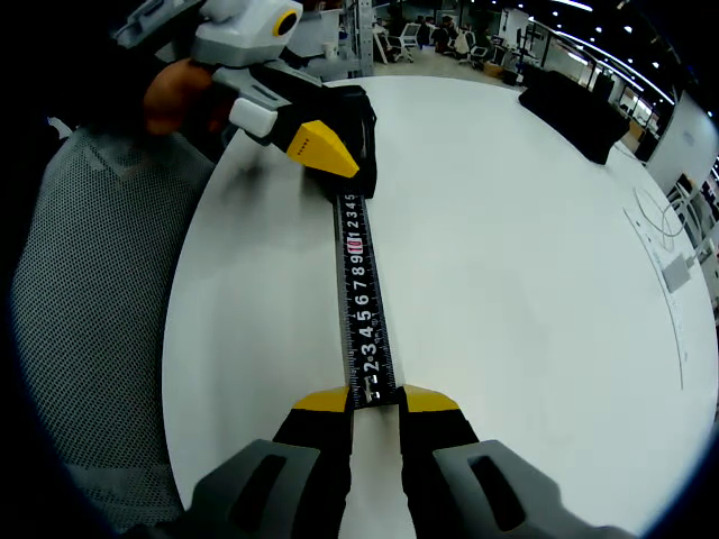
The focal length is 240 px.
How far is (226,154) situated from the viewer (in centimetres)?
26.2

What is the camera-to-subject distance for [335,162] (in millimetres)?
143

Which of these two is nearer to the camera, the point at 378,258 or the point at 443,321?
the point at 443,321

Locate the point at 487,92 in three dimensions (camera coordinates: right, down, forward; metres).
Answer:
(0.257, -0.398, 0.354)

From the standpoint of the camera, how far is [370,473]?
0.10 metres

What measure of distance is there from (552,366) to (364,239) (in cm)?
16.0

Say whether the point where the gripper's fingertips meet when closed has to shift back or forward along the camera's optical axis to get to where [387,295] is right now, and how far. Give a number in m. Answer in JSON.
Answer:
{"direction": "forward", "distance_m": 0.026}

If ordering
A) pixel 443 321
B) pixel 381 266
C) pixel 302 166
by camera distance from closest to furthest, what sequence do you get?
pixel 443 321, pixel 381 266, pixel 302 166

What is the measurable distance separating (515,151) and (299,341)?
1.051 feet

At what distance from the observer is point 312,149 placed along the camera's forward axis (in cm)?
13.7

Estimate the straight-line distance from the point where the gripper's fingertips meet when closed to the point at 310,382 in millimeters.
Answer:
38

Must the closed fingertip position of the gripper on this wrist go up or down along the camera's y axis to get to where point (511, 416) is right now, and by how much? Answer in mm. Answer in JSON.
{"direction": "down", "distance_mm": 24}

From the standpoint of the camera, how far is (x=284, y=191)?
206mm

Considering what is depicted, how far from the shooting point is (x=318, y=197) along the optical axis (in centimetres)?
19.8

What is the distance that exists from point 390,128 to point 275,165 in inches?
5.68

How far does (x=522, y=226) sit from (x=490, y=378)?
0.436ft

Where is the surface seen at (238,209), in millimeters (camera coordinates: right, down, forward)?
(-125, -65, 200)

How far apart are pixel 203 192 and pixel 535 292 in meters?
0.35

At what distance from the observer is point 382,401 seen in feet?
0.36

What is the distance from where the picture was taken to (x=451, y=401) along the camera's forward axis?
8.3 cm

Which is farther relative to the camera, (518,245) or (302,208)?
(302,208)

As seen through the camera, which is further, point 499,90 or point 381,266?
point 499,90

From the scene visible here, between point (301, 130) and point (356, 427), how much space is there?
0.18 m

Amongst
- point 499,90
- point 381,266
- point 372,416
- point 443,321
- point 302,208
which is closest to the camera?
point 372,416

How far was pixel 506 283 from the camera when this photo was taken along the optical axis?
0.15m

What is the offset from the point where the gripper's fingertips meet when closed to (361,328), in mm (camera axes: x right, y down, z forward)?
(-8, -33, 3)

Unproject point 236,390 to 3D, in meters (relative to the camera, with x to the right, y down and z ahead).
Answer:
(-0.085, 0.074, 0.124)
